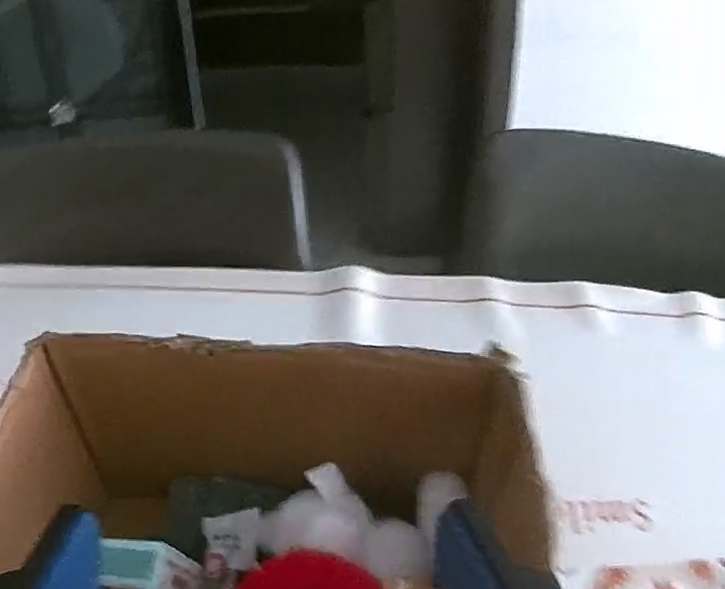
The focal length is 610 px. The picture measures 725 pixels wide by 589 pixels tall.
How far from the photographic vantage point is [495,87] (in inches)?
50.69

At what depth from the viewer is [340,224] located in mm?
1935

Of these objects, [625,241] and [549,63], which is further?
[549,63]

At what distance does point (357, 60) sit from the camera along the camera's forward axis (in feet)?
10.073

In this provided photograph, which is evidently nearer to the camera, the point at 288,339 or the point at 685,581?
the point at 685,581

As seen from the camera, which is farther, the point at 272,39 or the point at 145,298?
the point at 272,39

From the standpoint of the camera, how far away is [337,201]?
2.046 meters

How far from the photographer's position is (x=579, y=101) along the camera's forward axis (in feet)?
4.275

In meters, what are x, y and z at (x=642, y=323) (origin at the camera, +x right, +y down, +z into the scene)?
(0.270, 0.023, 0.547)

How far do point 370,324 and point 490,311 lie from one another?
0.112 m

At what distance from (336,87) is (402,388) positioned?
2869 millimetres

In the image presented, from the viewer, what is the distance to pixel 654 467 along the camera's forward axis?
41.5cm

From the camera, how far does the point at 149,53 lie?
1345 millimetres

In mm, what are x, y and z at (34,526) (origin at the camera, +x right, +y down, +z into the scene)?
(-163, 117, 262)

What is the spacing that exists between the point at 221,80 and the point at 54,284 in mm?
2761

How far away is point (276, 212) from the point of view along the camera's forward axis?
0.575 m

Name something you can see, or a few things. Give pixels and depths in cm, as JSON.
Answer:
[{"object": "teal-and-white packet", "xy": [147, 568], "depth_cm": 25.4}]

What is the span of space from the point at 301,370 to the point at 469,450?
101mm
